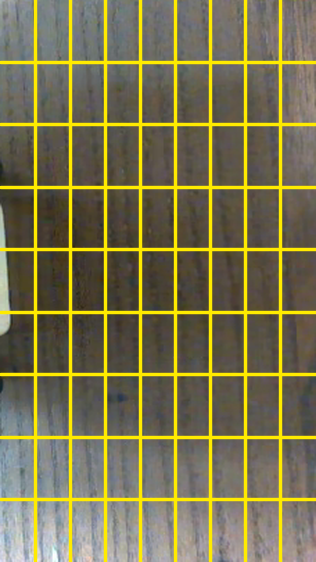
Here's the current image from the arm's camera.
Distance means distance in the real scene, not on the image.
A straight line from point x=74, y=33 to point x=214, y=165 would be 39 millimeters long.
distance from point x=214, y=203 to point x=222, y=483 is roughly 55 millimeters
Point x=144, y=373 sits 91 millimeters from the camera.
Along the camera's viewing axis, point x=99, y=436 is 93 millimeters out.
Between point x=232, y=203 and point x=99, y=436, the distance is 54 millimeters.
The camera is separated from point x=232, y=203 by 86 millimeters.
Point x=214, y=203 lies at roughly 87 millimeters from the camera.
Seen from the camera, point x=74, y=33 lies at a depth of 89 millimeters.
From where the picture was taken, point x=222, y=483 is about 89 millimeters away.
